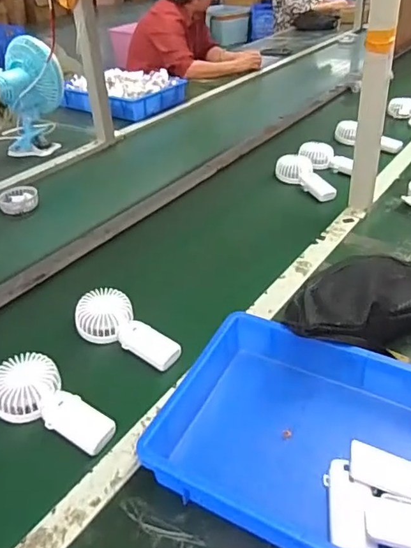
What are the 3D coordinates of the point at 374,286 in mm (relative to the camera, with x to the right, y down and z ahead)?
(239, 13, 700)

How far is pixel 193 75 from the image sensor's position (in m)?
2.14

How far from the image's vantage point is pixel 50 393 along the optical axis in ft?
2.15

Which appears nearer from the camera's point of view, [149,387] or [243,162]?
[149,387]

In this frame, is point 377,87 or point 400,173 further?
point 400,173

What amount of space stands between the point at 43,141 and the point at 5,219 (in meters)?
0.43

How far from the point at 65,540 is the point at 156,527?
92 mm

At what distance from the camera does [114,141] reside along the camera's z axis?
1.53m

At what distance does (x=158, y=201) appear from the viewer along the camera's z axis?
1132 millimetres

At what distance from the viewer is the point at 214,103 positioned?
7.963 ft

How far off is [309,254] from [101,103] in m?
0.86

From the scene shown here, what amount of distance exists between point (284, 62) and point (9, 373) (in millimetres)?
2164

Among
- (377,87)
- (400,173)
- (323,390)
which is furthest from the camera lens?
(400,173)

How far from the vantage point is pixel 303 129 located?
152.6cm

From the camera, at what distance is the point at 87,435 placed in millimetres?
625

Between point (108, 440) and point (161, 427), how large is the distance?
0.342ft

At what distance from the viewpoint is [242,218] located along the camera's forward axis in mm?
1138

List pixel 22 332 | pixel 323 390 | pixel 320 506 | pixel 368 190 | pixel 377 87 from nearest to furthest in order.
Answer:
pixel 320 506
pixel 323 390
pixel 22 332
pixel 377 87
pixel 368 190

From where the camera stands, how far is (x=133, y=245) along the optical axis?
105.0 cm

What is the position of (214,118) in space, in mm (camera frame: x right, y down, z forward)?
(47, -822, 2458)

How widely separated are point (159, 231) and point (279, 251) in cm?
27.5

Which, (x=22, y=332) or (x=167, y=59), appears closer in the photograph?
(x=22, y=332)

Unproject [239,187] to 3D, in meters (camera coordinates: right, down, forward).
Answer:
(0.086, -0.224, 1.219)
